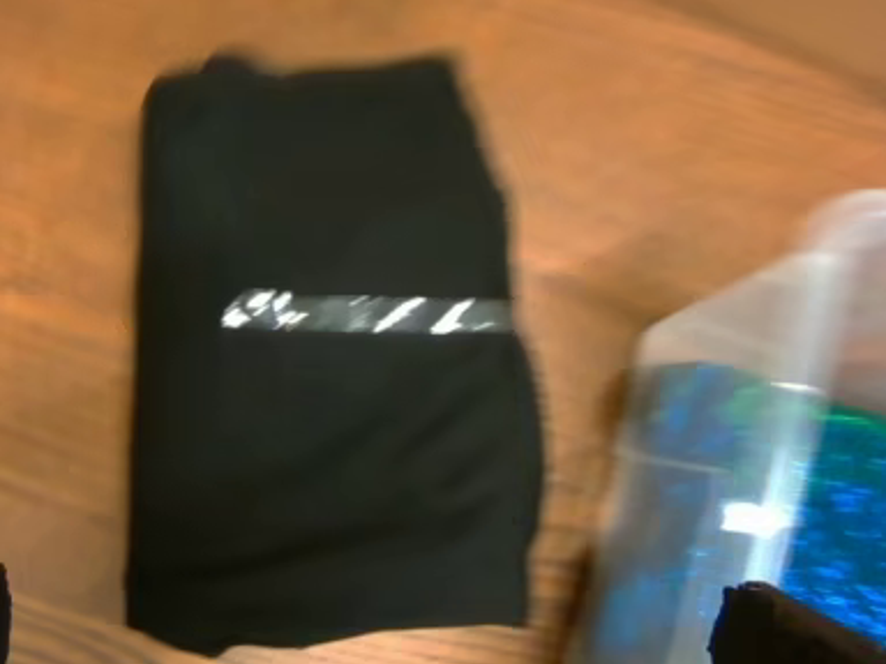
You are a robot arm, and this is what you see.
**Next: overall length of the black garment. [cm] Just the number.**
23.9

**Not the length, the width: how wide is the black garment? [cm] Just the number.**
16.2

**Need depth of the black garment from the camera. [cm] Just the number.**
30.4

